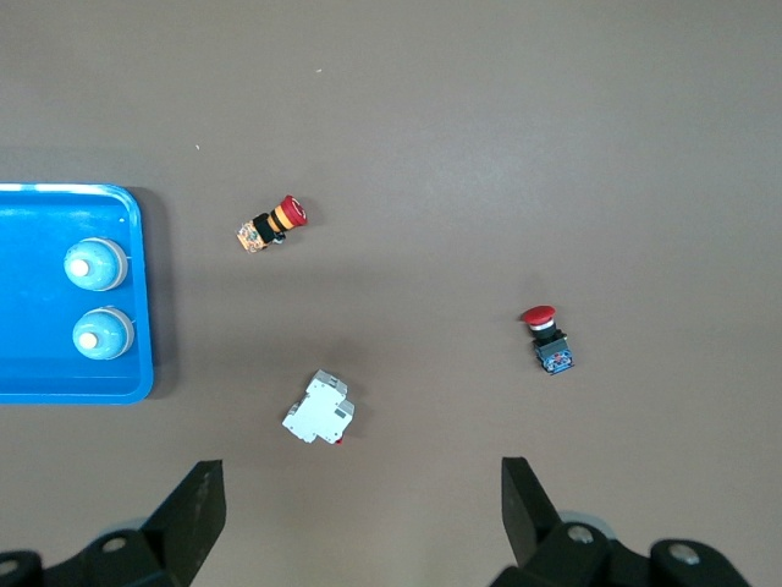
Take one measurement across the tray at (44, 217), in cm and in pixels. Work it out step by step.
True size ≈ 26.1 cm
Edge pixels: (76, 185), (76, 402)
Size in pixels = 402 − 185 = 217 px
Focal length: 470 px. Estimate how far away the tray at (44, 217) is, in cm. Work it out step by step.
Distance from the camera = focal length × true size / size in pixels = 470 × 26.1 / 217 = 56.5 cm
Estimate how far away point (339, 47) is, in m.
0.53
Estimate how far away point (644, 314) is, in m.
0.58
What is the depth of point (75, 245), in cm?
53.6
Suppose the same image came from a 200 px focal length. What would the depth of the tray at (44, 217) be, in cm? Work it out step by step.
Distance from the camera = focal length × true size / size in pixels = 200 × 26.1 / 217 = 24.1 cm
